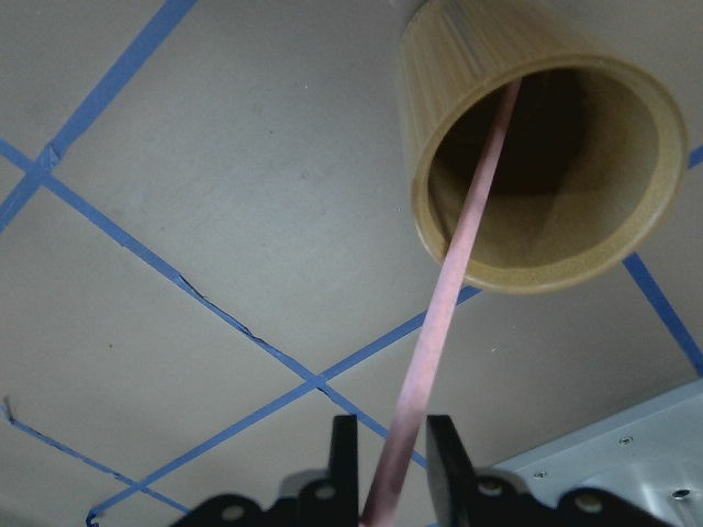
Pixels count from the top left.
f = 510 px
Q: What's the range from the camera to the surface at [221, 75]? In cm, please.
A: 26.4 centimetres.
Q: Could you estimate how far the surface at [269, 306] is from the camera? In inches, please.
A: 14.1 inches.
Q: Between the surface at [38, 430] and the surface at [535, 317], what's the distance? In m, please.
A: 0.436 metres.
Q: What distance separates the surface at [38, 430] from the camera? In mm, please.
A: 452 millimetres.
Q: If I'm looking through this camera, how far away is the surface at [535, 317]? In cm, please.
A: 36.1 centimetres.
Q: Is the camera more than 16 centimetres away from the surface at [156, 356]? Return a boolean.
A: True
